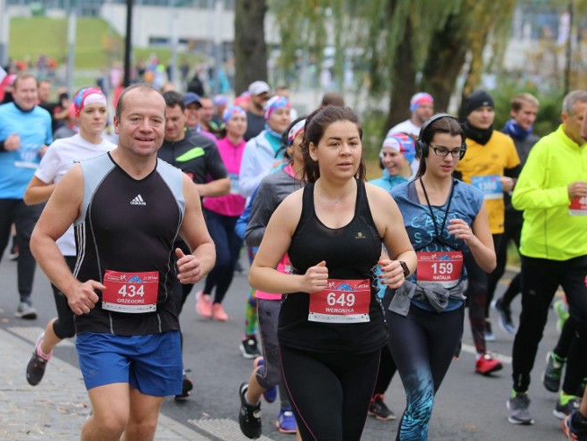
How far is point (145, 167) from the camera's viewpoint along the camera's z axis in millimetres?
4834

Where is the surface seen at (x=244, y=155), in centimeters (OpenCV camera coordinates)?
(-38, -50, 874)

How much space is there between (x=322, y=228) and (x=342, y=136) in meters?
0.40

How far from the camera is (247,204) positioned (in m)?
7.44

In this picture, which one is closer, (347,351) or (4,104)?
(347,351)

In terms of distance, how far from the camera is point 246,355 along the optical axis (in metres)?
8.91

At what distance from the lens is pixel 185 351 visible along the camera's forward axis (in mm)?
9080

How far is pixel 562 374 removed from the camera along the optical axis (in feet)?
28.0

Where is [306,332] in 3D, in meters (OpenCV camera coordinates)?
(0.05, 0.45, 4.58)

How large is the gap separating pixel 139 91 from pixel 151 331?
102 cm

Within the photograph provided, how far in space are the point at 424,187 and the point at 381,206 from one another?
3.96ft

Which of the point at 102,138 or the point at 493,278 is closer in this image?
the point at 102,138

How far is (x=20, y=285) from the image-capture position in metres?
10.2

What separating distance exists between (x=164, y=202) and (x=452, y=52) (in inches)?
672

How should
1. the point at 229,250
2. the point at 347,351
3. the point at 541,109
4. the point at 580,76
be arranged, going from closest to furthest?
the point at 347,351 → the point at 229,250 → the point at 541,109 → the point at 580,76

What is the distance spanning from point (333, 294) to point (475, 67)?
16051 millimetres

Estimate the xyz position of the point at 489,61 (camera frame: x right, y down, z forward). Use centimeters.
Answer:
(351, -285, 2026)

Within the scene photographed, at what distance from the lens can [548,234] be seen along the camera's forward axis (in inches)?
282

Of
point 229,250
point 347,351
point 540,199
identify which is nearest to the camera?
point 347,351

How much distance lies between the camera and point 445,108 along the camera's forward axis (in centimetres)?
2171

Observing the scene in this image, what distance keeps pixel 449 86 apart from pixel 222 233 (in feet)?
42.1

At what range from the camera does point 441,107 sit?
2164cm
